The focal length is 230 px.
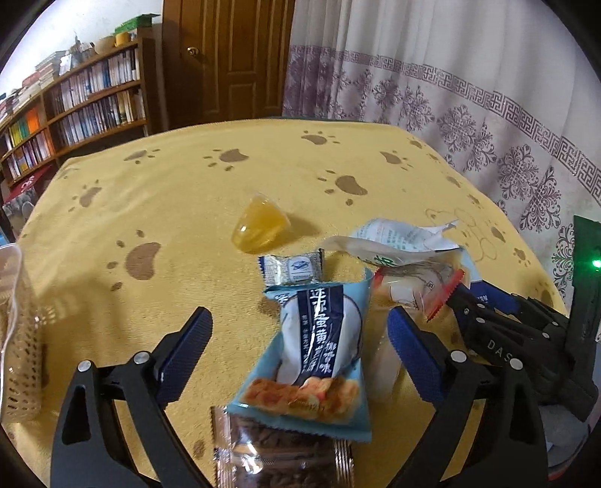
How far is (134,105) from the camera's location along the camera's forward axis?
906mm

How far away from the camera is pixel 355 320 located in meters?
0.117

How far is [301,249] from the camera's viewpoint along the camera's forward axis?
0.674 feet

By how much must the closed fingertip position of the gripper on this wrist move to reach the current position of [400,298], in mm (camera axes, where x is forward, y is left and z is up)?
(27, -76, -4)

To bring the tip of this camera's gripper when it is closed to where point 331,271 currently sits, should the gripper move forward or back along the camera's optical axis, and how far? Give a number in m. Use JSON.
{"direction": "forward", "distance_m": 0.062}

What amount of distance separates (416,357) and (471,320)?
96 mm

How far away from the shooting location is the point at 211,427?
0.103 meters

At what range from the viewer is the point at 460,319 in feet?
0.491

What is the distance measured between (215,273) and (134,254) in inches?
3.51

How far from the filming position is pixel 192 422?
10.3cm

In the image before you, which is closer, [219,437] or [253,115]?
[219,437]

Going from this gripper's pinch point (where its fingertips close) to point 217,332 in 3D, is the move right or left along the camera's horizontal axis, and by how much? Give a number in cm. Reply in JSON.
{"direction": "left", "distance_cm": 5.7}

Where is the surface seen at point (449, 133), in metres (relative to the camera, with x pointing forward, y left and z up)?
(0.486, -0.419, 0.315)

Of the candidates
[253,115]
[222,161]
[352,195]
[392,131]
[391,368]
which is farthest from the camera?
[253,115]

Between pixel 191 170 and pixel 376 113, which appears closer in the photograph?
pixel 191 170

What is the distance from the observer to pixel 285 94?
1154mm

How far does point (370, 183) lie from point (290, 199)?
0.117m

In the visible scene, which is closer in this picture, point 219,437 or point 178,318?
point 219,437

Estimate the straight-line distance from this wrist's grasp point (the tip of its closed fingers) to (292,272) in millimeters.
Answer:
44

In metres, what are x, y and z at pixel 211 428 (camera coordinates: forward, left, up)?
(0.102, 0.054, -0.114)

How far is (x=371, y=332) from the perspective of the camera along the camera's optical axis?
0.502 feet

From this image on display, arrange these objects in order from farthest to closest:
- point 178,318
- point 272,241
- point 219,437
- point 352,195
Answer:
point 352,195
point 272,241
point 178,318
point 219,437

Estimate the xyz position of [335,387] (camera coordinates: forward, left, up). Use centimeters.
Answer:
(9.9, -1.8, -7.0)

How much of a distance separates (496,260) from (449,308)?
5.46 inches

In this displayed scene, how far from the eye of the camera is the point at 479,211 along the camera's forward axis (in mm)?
293

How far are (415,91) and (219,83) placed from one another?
1.235 metres

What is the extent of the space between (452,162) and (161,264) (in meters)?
0.709
